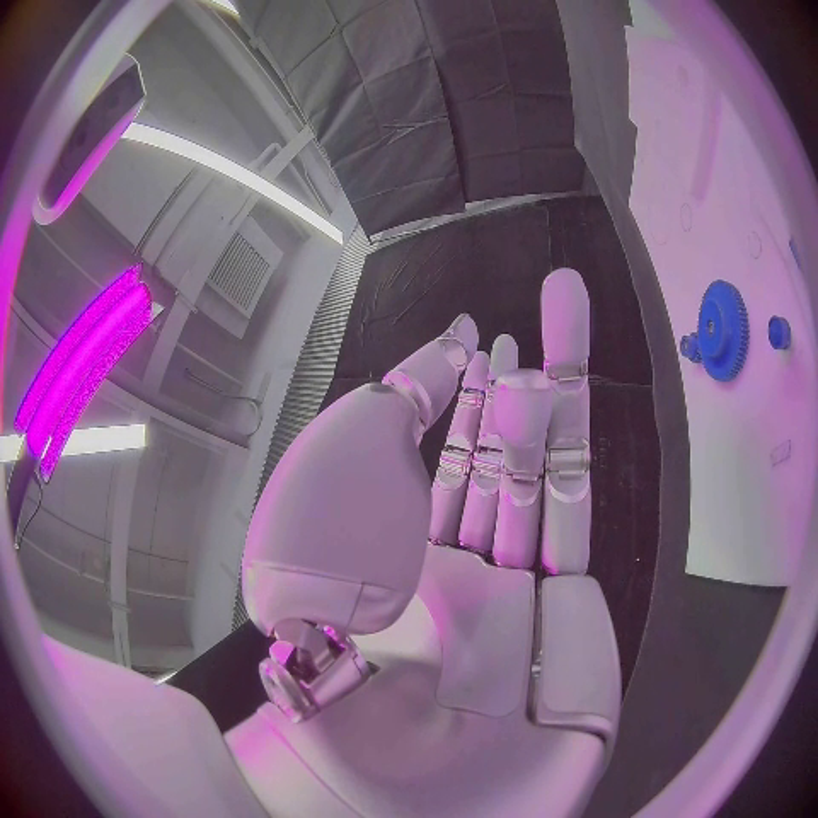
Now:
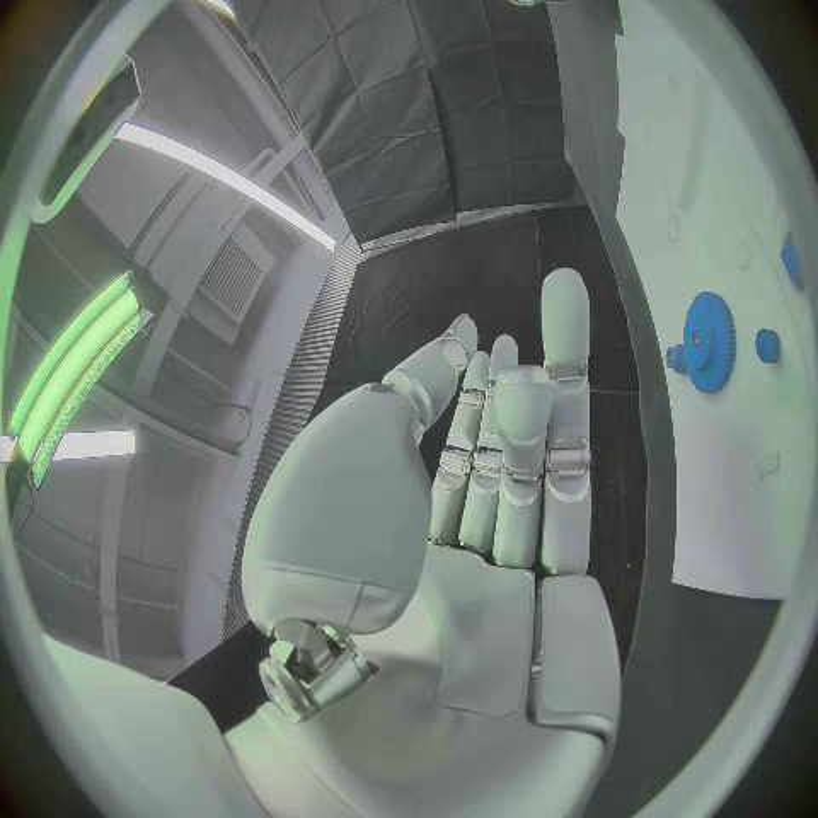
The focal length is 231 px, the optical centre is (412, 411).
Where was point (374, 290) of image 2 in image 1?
[383, 282]
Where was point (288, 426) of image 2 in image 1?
[297, 418]
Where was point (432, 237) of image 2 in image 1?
[440, 228]
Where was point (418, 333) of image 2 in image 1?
[428, 324]
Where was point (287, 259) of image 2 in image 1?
[295, 253]
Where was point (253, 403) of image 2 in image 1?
[263, 395]
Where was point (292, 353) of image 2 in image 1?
[301, 346]
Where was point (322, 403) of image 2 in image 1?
[330, 397]
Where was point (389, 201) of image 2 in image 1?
[397, 193]
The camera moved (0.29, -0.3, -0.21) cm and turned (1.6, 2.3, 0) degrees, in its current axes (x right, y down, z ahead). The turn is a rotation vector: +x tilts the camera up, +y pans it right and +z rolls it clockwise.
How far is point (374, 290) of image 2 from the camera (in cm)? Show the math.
Same point in image 1: (383, 282)
Lens distortion: too large to triangulate
Estimated depth ≈ 121.1 cm
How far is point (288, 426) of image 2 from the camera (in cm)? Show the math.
Same point in image 1: (297, 418)
Lens distortion: too large to triangulate
Estimated depth ≈ 113.1 cm
